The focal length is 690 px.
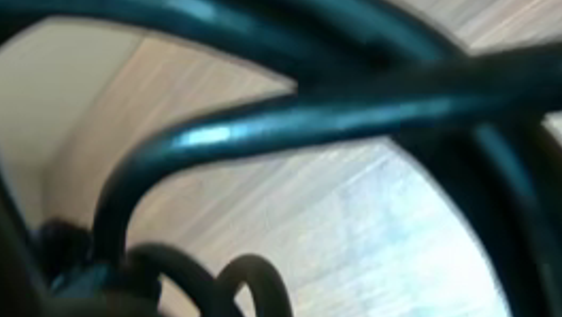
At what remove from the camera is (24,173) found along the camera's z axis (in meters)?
0.99

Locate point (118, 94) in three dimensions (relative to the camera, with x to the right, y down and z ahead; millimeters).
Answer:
(-189, -74, 809)

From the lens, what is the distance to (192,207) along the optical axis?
0.64 metres

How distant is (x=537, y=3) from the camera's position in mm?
355

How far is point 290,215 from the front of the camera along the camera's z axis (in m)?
0.51

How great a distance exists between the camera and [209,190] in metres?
0.61

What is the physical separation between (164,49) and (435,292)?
42.9 centimetres

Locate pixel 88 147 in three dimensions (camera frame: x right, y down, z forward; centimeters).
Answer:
(-24.1, -1.3, 87.1)

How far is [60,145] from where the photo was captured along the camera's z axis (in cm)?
95.9

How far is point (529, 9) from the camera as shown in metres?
0.36

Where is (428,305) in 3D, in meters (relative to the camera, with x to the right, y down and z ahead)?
(0.085, 0.085, 0.395)

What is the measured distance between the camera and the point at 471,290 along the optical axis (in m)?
0.37

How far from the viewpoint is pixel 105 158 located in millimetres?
827
